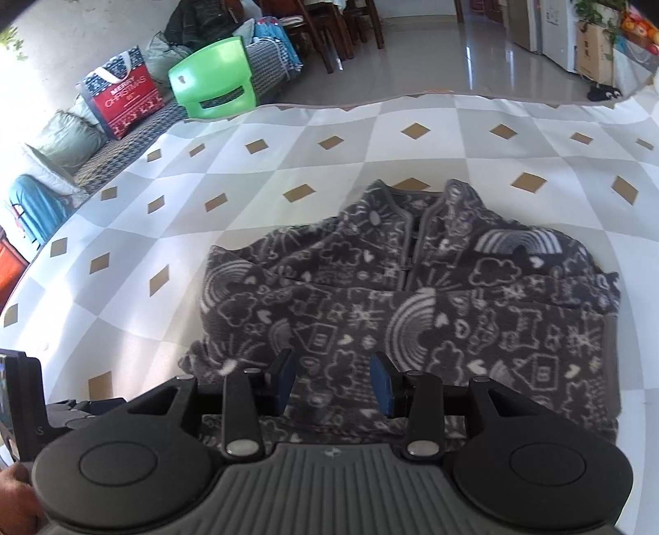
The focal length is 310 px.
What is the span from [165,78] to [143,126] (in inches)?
24.54

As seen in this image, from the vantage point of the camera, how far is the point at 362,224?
1.023 ft

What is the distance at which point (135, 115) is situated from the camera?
79.3 cm

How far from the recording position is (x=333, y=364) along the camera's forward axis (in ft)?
0.758

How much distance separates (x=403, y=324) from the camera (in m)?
0.234

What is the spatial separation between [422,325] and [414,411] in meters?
0.165

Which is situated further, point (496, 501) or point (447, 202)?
point (447, 202)

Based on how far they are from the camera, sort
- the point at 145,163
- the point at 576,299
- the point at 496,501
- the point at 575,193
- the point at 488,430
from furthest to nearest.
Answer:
1. the point at 145,163
2. the point at 575,193
3. the point at 576,299
4. the point at 488,430
5. the point at 496,501

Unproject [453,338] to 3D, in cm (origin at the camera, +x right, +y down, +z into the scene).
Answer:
(9.1, 3.9, 21.5)

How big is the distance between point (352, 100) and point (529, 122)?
1105 mm

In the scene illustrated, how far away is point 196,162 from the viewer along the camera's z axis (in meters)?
0.616

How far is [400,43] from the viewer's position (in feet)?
6.592

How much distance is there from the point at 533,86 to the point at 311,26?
4.530ft

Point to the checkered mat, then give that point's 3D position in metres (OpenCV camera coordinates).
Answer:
(337, 173), at (0.010, -0.184, 0.479)

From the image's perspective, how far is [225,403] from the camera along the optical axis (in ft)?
0.242

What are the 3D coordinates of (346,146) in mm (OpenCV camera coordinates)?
(28, -263, 536)

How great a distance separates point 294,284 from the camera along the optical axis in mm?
293

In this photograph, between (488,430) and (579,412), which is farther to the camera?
(579,412)

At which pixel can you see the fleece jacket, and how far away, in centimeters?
(412,296), 24.2 centimeters
